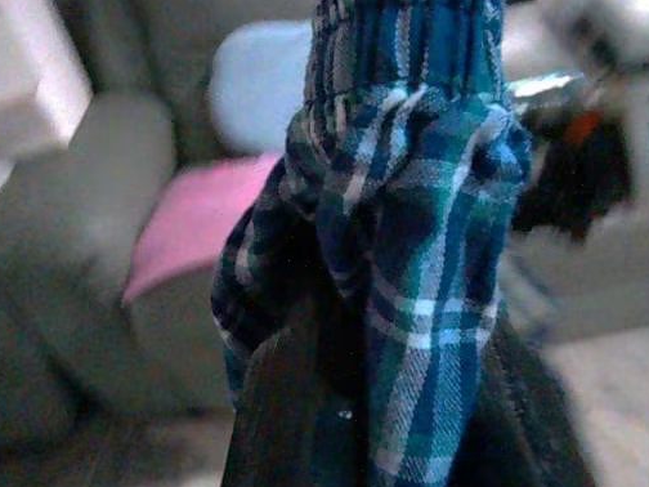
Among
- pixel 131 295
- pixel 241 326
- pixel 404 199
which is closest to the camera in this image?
pixel 404 199

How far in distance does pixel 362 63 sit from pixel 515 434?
5.0 centimetres

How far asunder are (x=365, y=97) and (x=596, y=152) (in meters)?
0.19

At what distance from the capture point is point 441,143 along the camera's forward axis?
0.06 metres

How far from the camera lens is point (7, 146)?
0.90 metres

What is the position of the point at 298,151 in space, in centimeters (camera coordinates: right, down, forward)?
(-0.4, -1.4, 8.1)

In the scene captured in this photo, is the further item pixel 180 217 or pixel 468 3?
pixel 180 217

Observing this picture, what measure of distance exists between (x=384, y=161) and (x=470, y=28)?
23 millimetres

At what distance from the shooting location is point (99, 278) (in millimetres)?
795

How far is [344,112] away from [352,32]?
0.038 ft

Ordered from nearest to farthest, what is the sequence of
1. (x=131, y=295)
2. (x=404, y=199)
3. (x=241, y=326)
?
1. (x=404, y=199)
2. (x=241, y=326)
3. (x=131, y=295)

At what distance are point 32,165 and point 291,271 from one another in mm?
945

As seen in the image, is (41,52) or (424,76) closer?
(424,76)

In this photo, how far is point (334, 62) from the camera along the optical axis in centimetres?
7.5

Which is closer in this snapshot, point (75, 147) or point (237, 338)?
point (237, 338)

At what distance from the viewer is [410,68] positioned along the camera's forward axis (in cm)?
6.8

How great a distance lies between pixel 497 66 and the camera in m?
0.07

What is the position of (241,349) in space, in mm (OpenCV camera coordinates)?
(-17, 22, 107)

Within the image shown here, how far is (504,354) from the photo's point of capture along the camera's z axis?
6.5 centimetres

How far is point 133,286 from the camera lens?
80.3 cm

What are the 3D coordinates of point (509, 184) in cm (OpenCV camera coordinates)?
(2.2, -0.7, 6.2)

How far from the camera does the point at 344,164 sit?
6.5 cm
